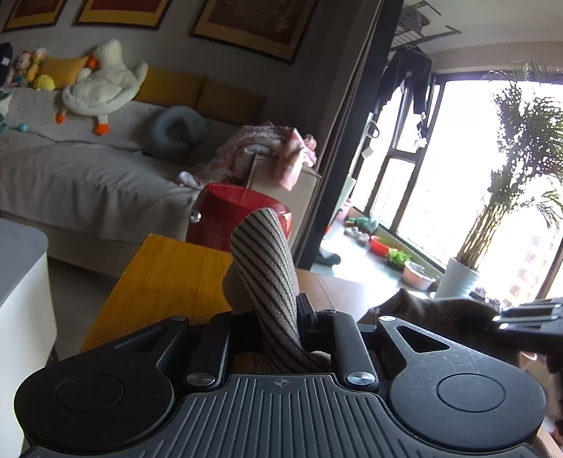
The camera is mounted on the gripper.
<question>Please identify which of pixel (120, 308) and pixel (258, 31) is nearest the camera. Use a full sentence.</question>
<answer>Checking pixel (120, 308) against pixel (258, 31), the one with less depth is pixel (120, 308).</answer>
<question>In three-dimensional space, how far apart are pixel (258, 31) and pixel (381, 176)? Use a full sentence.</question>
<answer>Pixel (381, 176) lies at a distance from pixel (258, 31) of about 273.0 centimetres.</answer>
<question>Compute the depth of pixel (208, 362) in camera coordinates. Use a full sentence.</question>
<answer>The depth at pixel (208, 362) is 6.6 centimetres.</answer>
